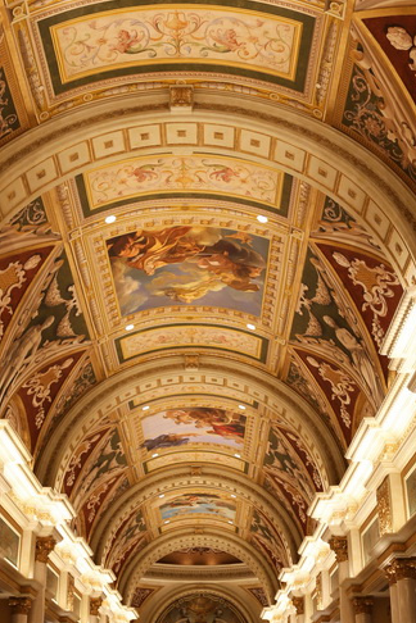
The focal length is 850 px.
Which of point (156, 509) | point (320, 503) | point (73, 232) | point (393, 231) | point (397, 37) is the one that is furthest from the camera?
point (156, 509)

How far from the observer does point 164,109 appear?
1298cm

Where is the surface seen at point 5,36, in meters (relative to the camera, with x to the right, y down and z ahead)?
(-2.51, -3.41, 10.72)

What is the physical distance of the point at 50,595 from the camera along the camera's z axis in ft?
65.2

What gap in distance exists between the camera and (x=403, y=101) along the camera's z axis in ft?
35.3

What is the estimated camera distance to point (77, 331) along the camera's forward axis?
58.1 feet

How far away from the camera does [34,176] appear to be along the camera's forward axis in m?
12.9

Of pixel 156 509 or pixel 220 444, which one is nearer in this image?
pixel 220 444

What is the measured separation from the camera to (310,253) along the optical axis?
50.0ft

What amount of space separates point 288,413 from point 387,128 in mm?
10686

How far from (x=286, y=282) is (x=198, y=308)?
126 inches

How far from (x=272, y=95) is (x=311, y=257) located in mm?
3583

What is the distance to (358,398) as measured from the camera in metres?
17.9

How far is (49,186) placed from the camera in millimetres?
13124

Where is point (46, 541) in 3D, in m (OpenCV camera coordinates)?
(-3.52, 5.04, 18.16)

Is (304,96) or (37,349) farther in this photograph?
(37,349)

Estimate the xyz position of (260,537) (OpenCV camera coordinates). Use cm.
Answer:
(220, 957, 3527)

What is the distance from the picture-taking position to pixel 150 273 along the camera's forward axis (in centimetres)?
1746

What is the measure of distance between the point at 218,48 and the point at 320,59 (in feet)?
4.96

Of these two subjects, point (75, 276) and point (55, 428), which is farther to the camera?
point (55, 428)

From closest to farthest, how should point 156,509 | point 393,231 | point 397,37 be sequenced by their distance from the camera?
point 397,37 < point 393,231 < point 156,509

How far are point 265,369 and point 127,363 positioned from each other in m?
3.44

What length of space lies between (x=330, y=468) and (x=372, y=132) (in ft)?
31.3
